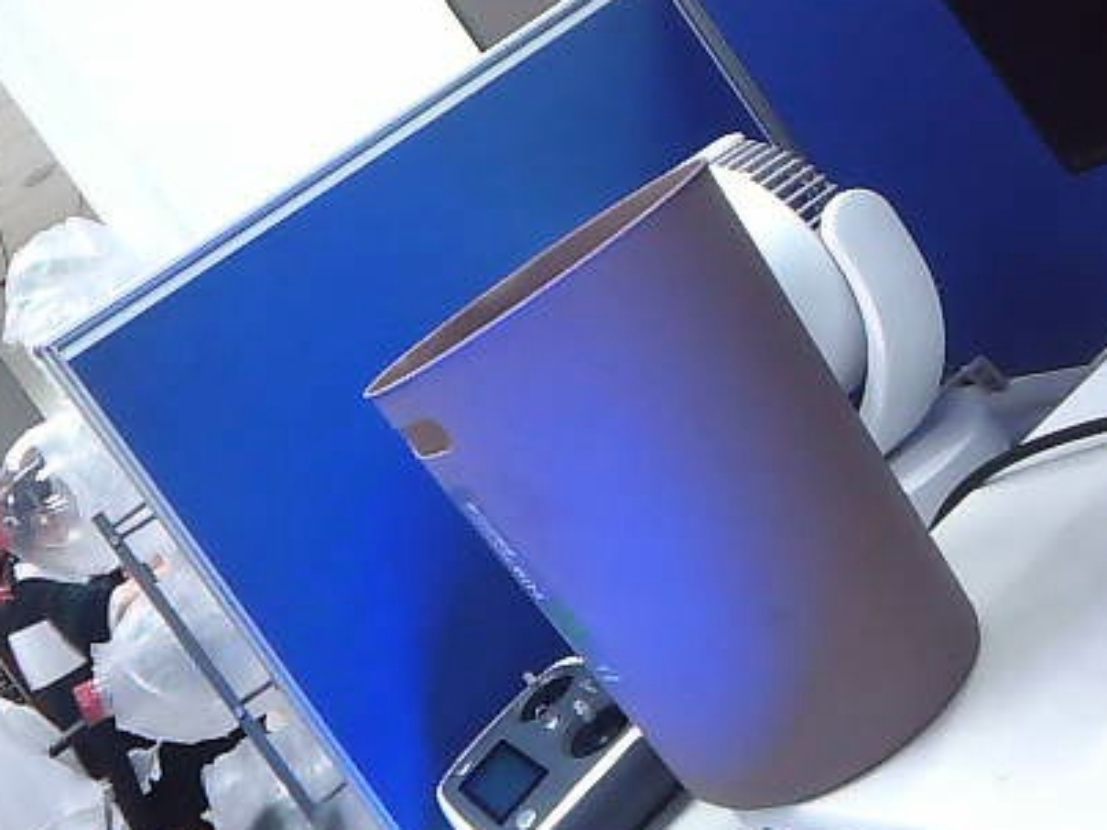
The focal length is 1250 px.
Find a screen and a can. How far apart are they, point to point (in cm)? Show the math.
Screen: pixel (498, 781), depth: about 78.8 cm
Can: pixel (688, 479), depth: about 52.2 cm
Gap across the image: about 22.9 cm
Depth gap = 78.8 - 52.2 = 26.6 cm
Total distance = sqrt(gap across the image^2 + depth gap^2) = sqrt(22.9^2 + 26.6^2) = 35.1 cm
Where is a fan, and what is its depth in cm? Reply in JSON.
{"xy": [839, 300], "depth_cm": 78.8}
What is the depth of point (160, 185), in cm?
206.6
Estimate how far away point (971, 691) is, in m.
0.551
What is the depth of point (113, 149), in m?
2.120
